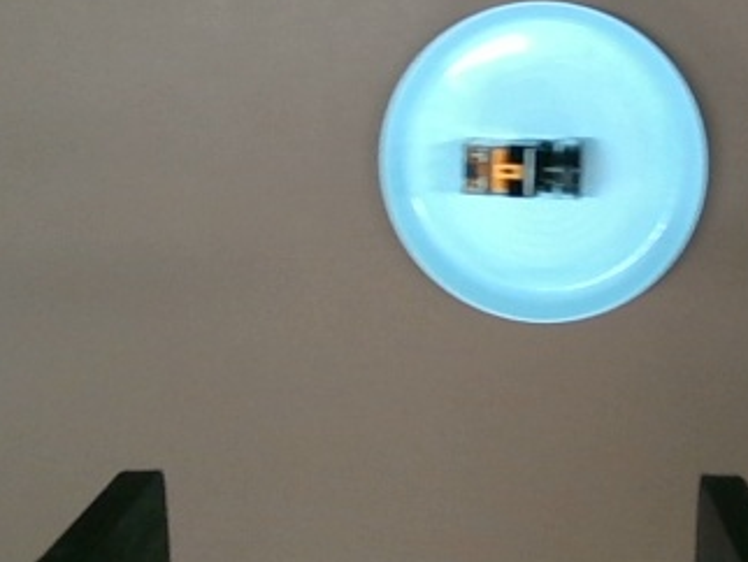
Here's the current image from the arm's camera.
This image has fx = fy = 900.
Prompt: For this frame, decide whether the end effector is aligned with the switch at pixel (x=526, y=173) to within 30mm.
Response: no

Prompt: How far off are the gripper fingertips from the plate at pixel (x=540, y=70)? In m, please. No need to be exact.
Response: 0.38

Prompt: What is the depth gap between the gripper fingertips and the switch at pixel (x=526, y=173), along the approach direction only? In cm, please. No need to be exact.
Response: 34

